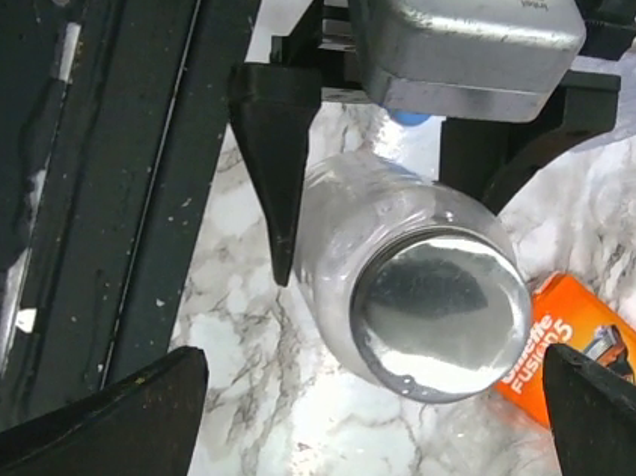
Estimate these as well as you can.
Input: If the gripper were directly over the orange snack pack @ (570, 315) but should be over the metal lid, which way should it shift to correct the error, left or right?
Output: left
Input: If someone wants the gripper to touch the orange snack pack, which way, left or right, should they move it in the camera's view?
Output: right
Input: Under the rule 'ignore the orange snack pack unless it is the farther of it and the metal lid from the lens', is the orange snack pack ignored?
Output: no
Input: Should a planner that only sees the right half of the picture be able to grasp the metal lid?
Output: yes
